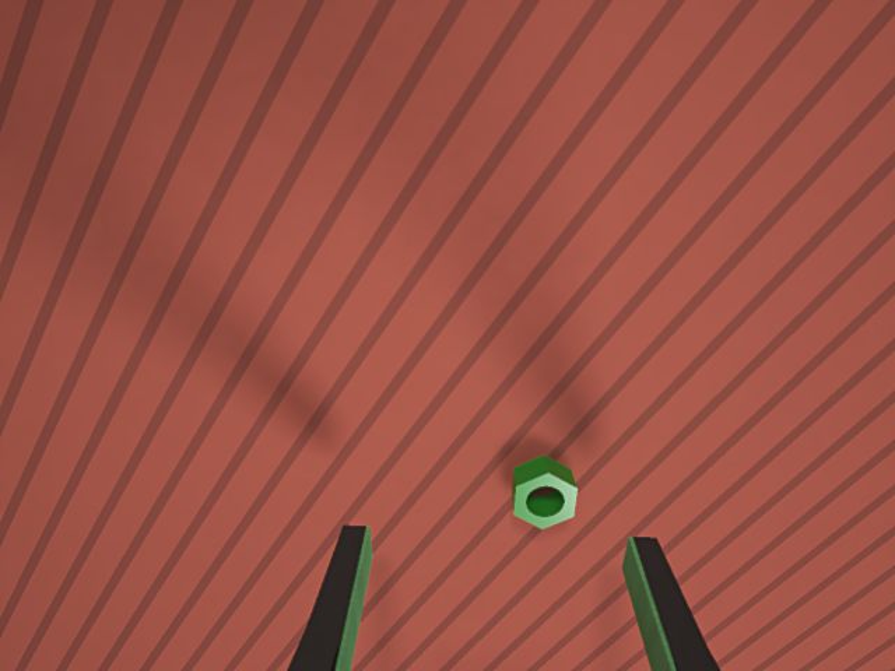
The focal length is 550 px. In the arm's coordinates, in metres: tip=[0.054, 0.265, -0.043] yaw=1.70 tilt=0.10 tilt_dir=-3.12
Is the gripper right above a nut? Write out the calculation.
Nut: pixel (548, 503)
Going straight down, the gripper lands at: (492, 486)
Error right in the image: about 0.016 m
Error up in the image: about -0.003 m
Image right, in the arm's axes = (cos(yaw), sin(yaw)) = (cos(1.70), sin(1.70)) = (-0.129, 0.992)
Image up, in the arm's axes = (-sin(yaw), cos(yaw)) = (-0.992, -0.129)
Move = error right * image right + error up * image up = 0.016 * (-0.129, 0.992) + (-0.003) * (-0.992, -0.129) = (0.001, 0.016) m
Target = tip + move = (0.054, 0.265) + (0.001, 0.016) = (0.055, 0.281) m
Length of the move = sqrt(0.001^2 + 0.016^2) = 0.016 m
Lined up (within 0.02 m)? 0.016 < 0.02, so yes
